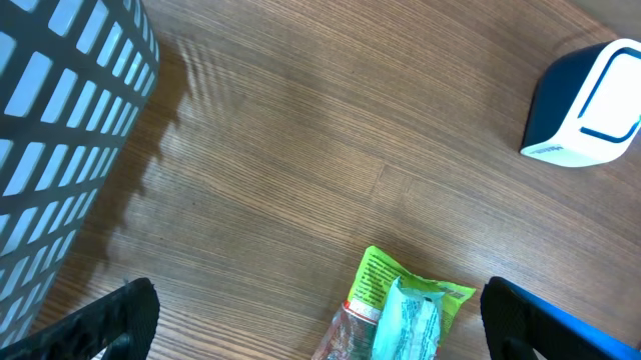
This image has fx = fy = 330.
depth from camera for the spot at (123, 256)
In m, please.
Approximately 0.309 meters.
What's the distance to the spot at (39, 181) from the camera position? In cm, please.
Approximately 18.1 centimeters.
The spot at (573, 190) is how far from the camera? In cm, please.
Approximately 40.8 centimeters.
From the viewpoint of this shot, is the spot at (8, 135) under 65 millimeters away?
No.
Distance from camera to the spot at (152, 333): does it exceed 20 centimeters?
No.
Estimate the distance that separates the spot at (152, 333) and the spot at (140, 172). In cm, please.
Approximately 25.4 centimeters.
